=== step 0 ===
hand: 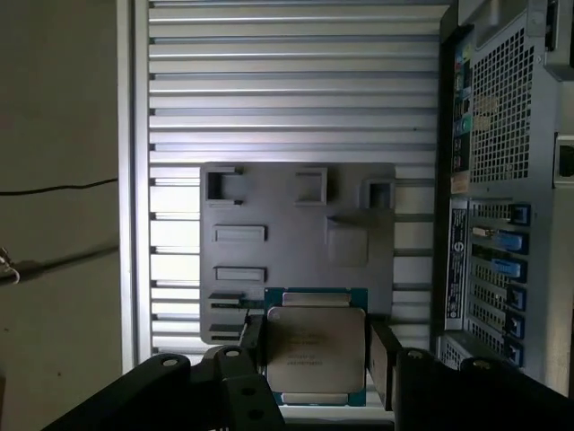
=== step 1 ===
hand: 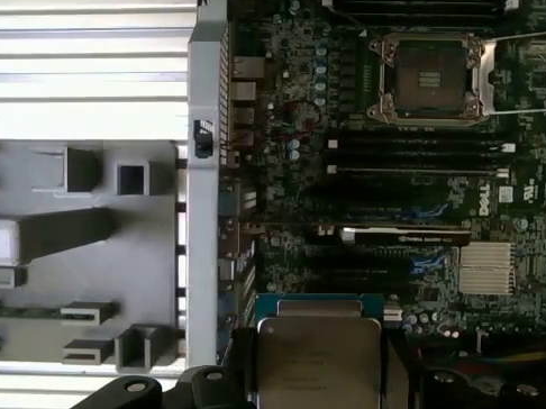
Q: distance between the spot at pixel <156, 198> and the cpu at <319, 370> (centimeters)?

28.7

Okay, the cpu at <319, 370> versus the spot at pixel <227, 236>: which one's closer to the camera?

cpu at <319, 370>

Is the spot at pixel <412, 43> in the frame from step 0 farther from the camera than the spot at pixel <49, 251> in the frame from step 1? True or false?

True.

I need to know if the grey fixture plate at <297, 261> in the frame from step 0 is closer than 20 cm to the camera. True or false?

False.

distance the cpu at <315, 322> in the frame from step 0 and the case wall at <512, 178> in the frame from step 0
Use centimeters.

21.1

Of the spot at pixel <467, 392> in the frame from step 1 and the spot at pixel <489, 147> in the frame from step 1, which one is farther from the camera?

spot at pixel <489, 147> in the frame from step 1

